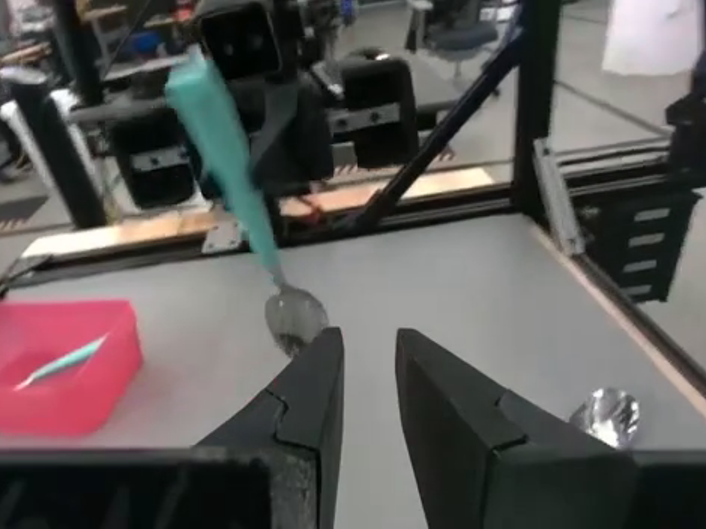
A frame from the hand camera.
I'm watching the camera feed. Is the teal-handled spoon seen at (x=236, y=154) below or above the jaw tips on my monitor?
above
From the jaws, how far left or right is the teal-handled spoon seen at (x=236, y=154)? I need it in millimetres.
50 mm to the left
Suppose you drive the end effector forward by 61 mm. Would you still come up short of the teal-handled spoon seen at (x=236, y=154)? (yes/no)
yes
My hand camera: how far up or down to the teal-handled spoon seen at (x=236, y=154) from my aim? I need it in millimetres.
27 mm up
